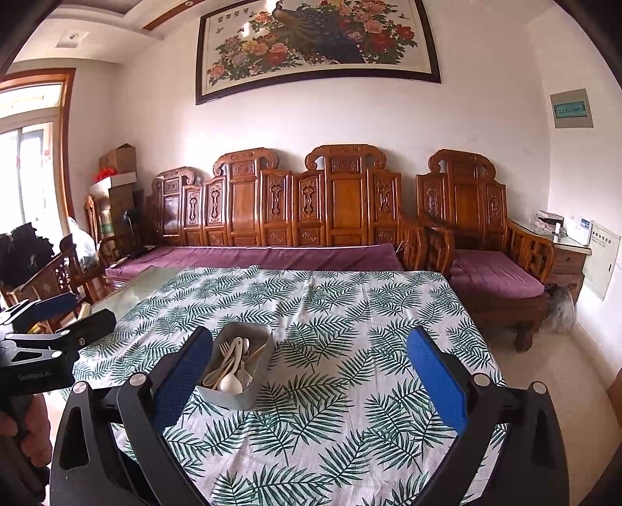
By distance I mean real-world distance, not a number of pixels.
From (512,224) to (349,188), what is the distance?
1132mm

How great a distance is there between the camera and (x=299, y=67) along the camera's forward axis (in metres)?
1.222

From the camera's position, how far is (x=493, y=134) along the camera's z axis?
1.119 meters

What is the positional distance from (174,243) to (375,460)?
1.982 metres

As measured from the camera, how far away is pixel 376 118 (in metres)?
1.293

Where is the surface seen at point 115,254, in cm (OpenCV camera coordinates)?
(-155.4, -6.5, 145.0)

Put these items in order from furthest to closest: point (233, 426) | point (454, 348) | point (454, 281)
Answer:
point (454, 281)
point (454, 348)
point (233, 426)

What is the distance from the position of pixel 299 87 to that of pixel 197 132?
860 mm

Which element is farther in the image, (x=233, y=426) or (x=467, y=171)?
(x=467, y=171)

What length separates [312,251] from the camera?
1418 millimetres

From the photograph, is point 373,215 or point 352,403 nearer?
point 352,403

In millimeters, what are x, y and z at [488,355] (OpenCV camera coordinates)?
(418, 216, 414)

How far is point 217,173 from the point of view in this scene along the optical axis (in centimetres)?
159.1

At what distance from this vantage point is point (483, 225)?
1264 millimetres

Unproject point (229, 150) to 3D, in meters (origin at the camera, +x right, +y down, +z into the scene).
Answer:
(-0.583, -0.824, 1.547)

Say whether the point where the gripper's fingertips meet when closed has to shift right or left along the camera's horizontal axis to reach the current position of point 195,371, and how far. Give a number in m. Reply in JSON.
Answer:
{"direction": "left", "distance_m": 0.054}

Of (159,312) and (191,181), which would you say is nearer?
(159,312)

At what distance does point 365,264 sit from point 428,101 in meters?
1.174

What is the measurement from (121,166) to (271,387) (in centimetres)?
227.7

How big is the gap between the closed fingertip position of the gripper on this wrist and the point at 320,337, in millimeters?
452

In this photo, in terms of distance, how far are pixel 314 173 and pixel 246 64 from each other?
1.027 m

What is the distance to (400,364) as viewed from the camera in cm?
44.9

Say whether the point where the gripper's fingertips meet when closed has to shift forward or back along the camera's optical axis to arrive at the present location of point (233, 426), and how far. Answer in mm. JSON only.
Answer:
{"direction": "forward", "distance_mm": 199}

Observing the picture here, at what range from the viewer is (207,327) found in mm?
608

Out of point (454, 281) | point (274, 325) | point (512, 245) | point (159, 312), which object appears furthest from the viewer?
point (512, 245)

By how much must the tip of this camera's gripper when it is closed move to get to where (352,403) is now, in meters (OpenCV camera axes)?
(0.077, 0.217, 0.245)

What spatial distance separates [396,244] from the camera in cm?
140.9
